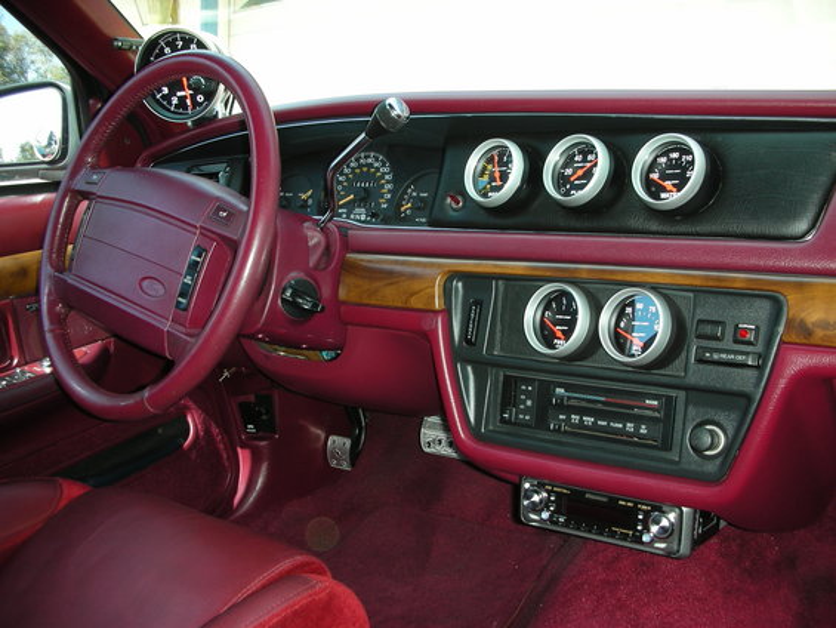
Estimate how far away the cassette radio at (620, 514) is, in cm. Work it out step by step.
Edge pixels: (517, 494), (717, 531)
Physical size ≈ 22.4 cm
Size in the image = sqrt((717 - 517)^2 + (531 - 494)^2) = 203 px
Focal length ≈ 840 px
Distance from the camera = focal length * physical size / size in the image = 840 * 22.4 / 203 = 92.7 cm
